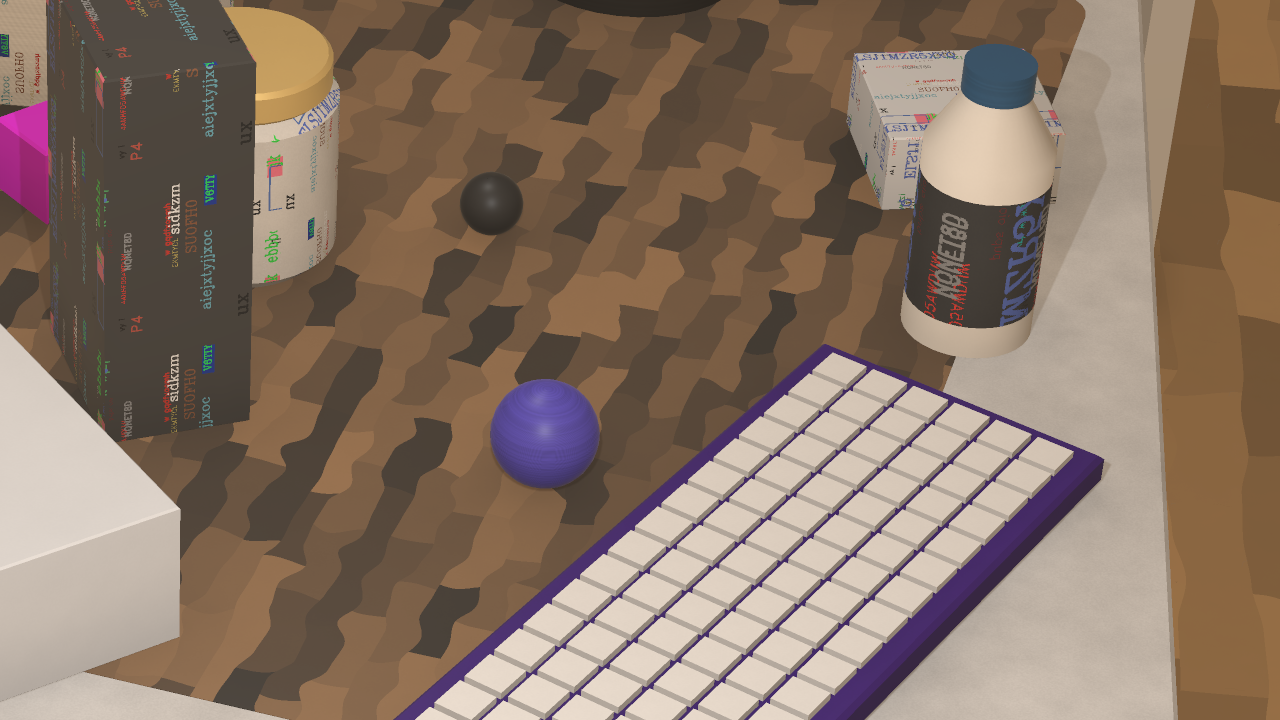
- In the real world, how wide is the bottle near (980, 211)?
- About 5cm.
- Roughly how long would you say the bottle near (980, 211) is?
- About 13cm.
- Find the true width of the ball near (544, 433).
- About 4cm.
